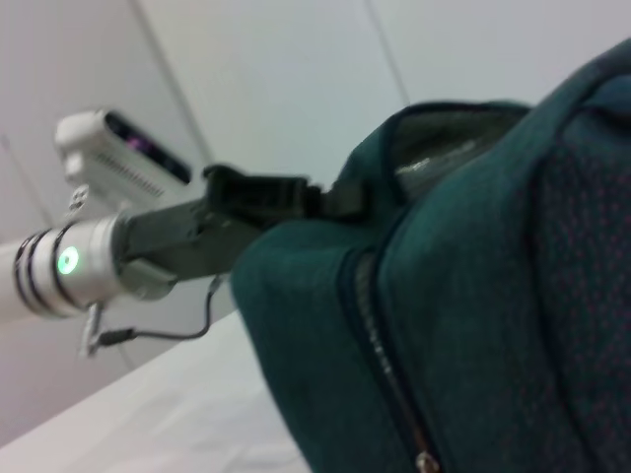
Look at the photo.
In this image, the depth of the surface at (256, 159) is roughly 113.7cm.
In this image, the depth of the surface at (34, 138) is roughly 139.6cm.
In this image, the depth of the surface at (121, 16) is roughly 142.4cm.
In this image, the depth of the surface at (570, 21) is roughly 44.6cm.
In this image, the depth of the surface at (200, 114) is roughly 132.8cm.
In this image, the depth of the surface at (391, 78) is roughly 66.2cm.
